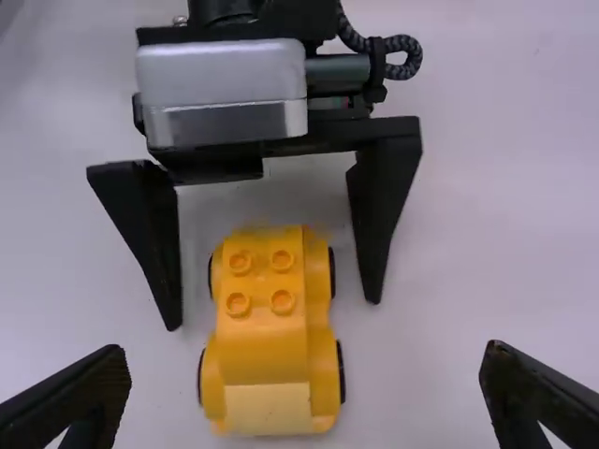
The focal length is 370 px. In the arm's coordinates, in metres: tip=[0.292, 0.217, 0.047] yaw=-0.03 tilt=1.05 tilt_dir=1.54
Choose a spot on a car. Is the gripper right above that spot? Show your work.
Car: pixel (268, 346)
Going straight down, the gripper lands at: (304, 397)
Error right in the picture ≈ -0.012 m
Error up in the picture ≈ 0.014 m
Picture right, in the arm's axes = (cos(yaw), sin(yaw)) = (cos(-0.03), sin(-0.03)) = (1.000, -0.030)
Picture up, in the arm's axes = (-sin(yaw), cos(yaw)) = (0.030, 1.000)
Move = error right · picture right + error up · picture up = -0.012 · (1.000, -0.030) + 0.014 · (0.030, 1.000) = (-0.012, 0.014) m
New position = tip + move = (0.292, 0.217) + (-0.012, 0.014) = (0.280, 0.231) m
Length of the move = √((-0.012)² + 0.014²) = 0.018 m
Lined up (within 0.02 m)? 0.018 < 0.02, so yes
